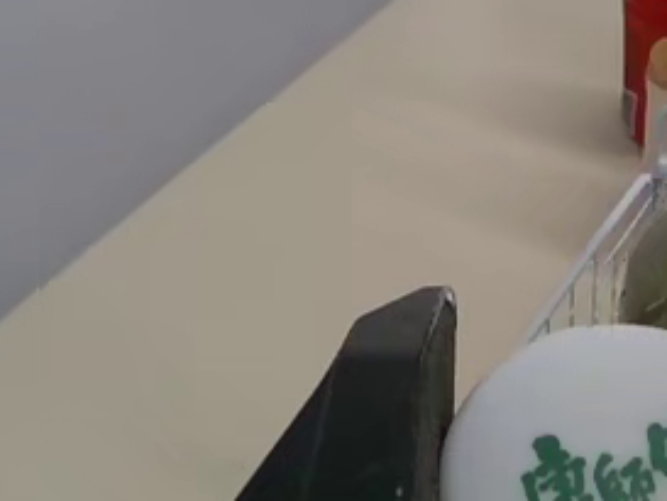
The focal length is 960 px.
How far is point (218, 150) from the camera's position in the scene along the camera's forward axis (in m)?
0.662

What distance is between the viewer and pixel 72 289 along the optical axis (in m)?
0.594

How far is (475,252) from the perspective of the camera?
0.537 m

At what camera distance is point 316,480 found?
6.8 centimetres

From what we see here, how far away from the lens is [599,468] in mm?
75

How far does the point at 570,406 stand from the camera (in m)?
0.079

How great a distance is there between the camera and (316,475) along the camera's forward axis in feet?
0.225

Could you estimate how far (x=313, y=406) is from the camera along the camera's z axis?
0.076 metres
